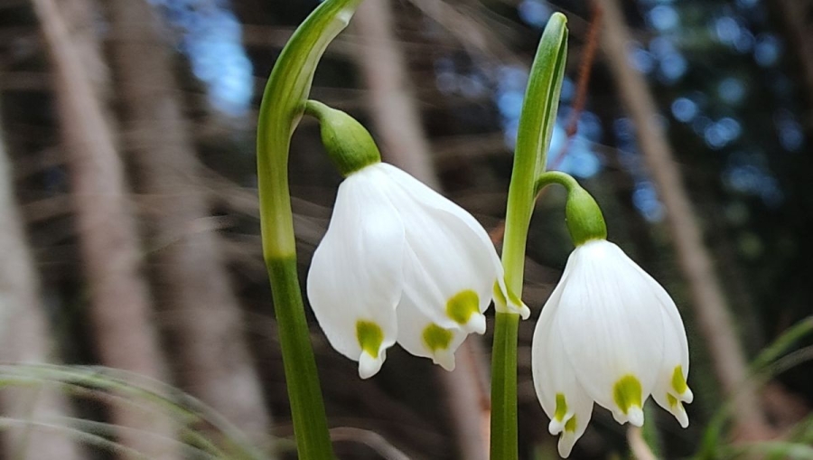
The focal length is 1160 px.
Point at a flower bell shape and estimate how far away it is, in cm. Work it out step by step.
Position in the image: (397, 260)
Endpoints: (316, 103), (452, 366)
Span in pixels = sqrt((452 - 316)**2 + (366 - 103)**2) = 296 px
Actual span ~ 3.0 cm
Distance from the camera = focal length * actual span / span in pixels = 1160 * 3.0 / 296 = 11.8 cm
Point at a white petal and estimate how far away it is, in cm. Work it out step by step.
Position in the image: (359, 271)
Endpoints: (359, 374), (365, 168)
Span in pixels = sqrt((365 - 359)**2 + (374 - 168)**2) = 206 px
Actual span ~ 2.1 cm
Distance from the camera = focal length * actual span / span in pixels = 1160 * 2.1 / 206 = 11.8 cm
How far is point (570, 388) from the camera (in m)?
0.124
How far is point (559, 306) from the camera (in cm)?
12.6
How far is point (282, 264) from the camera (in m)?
0.124
